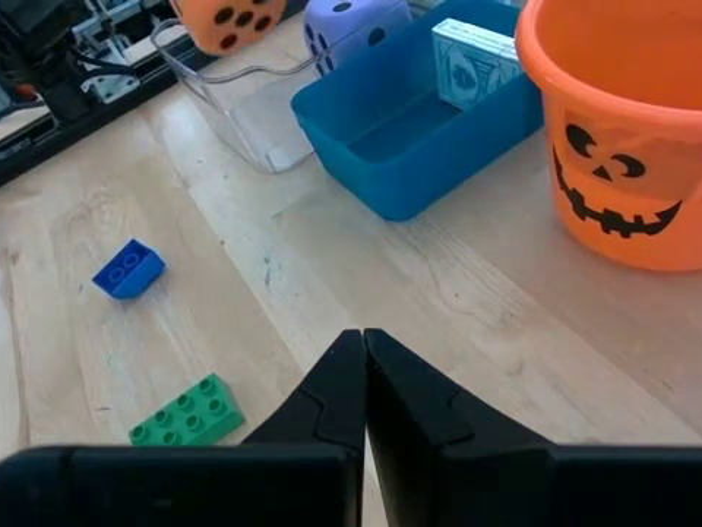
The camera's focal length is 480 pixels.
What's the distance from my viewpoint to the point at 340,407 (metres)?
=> About 0.066 m.
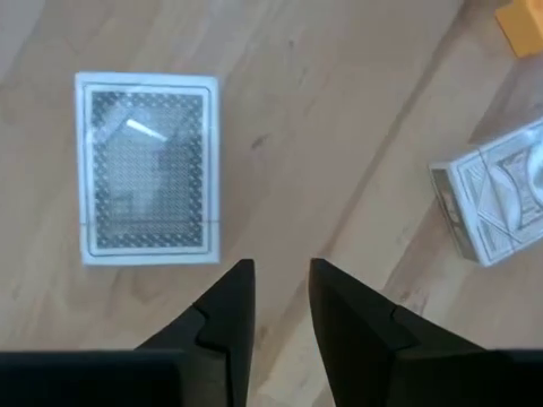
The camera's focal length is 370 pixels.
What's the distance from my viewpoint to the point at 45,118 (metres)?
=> About 0.174 m.
